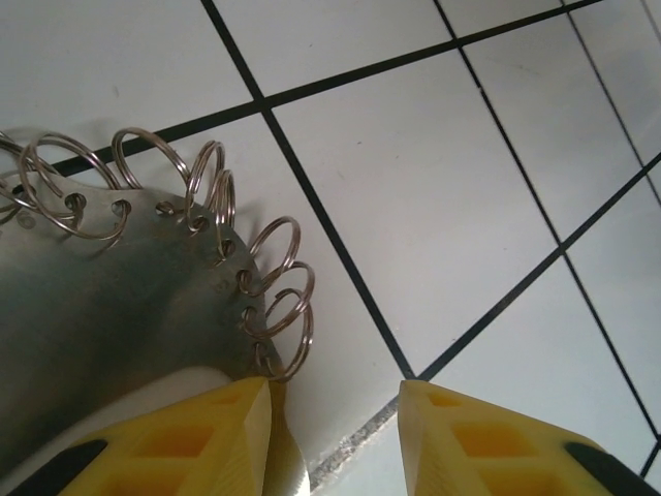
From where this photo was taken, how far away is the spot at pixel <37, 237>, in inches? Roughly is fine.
The camera sees the spot at pixel <37, 237> at a depth of 4 inches.
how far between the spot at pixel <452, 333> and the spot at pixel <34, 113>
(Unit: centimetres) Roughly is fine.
The vector from the spot at pixel <452, 333> to the spot at pixel <34, 113> has a length of 14 centimetres.
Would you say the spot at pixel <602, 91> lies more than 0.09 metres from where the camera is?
yes
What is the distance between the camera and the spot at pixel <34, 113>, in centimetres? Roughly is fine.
From the lens, the spot at pixel <34, 113> is about 10 centimetres away.
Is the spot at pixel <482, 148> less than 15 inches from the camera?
yes
